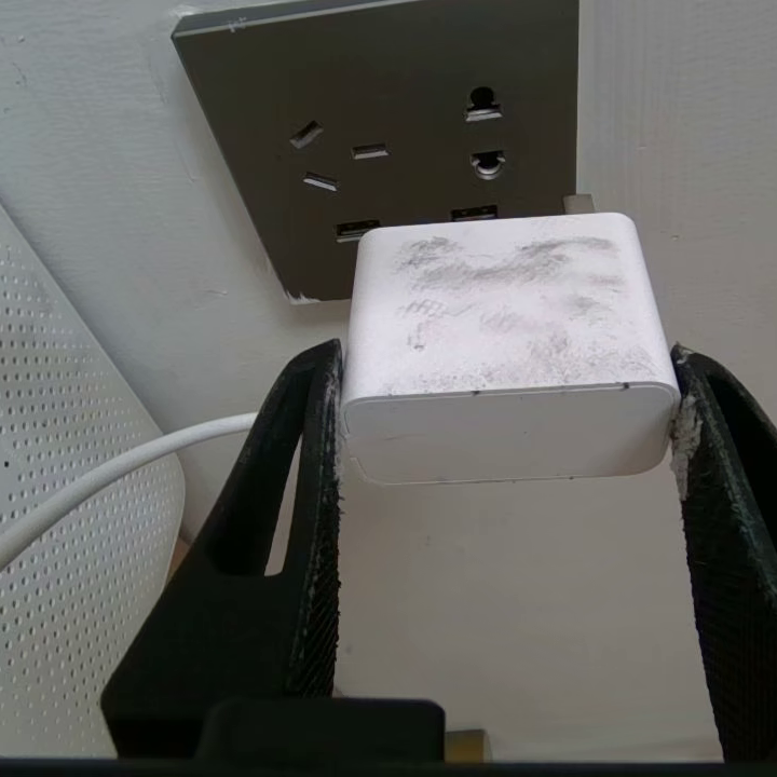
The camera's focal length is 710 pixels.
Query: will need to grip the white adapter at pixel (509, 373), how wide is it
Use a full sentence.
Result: The white adapter at pixel (509, 373) is approximately 5.5 centimeters in width.
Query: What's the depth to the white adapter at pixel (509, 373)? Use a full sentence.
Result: The camera is separated from the white adapter at pixel (509, 373) by 11.7 centimeters.
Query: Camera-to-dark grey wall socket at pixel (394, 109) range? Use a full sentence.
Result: From the look of it, the dark grey wall socket at pixel (394, 109) is 15.0 centimeters from the camera.
